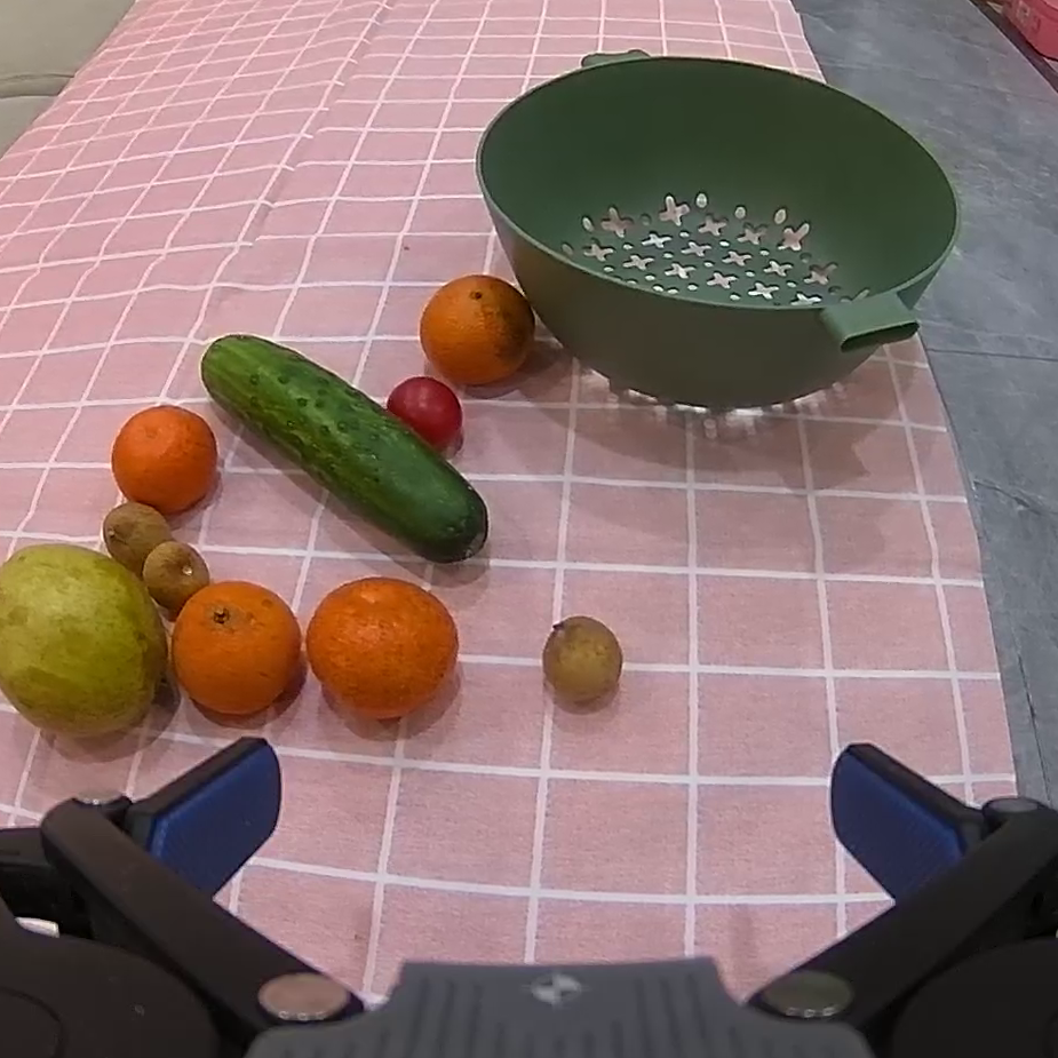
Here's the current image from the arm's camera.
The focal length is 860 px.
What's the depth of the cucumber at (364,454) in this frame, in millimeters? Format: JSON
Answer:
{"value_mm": 293}
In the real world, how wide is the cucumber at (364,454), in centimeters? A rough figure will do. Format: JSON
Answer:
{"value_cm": 4}
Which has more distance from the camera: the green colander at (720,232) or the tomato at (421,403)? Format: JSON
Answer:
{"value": "green colander"}
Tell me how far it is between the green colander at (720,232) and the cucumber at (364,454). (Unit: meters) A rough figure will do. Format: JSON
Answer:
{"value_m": 0.23}
